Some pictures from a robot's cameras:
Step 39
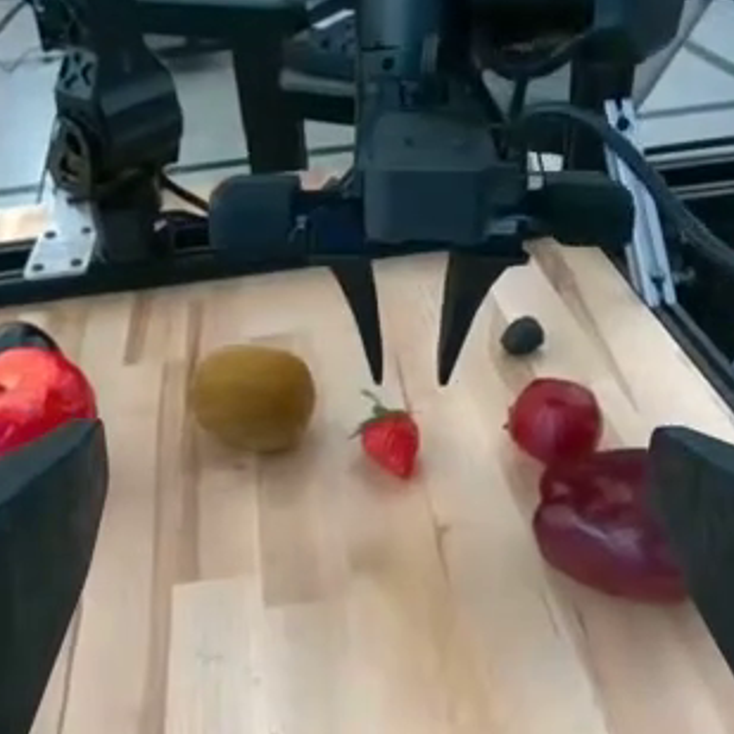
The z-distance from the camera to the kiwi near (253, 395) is 0.422 metres.
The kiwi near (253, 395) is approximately 0.072 metres in width.
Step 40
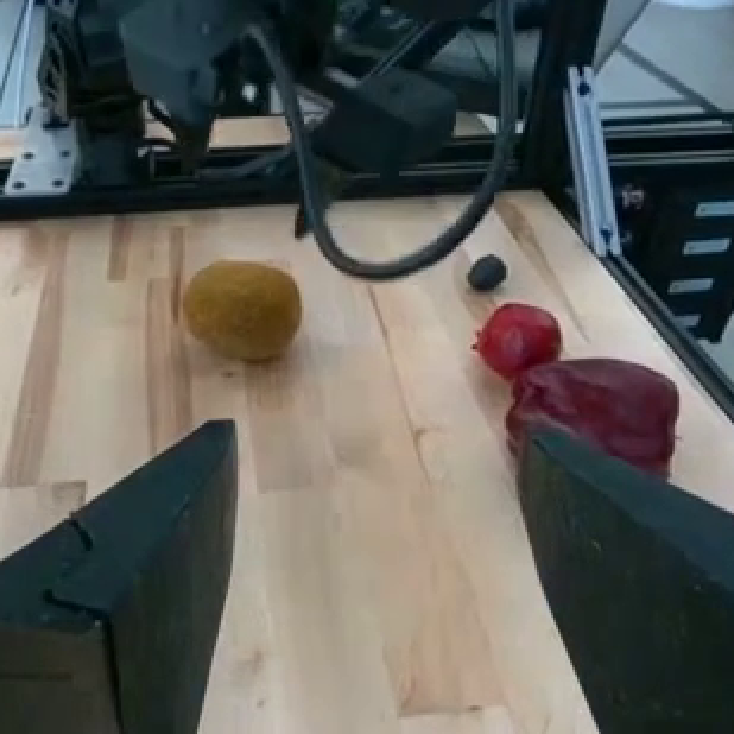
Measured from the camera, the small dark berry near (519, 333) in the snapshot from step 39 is 0.493 metres away.
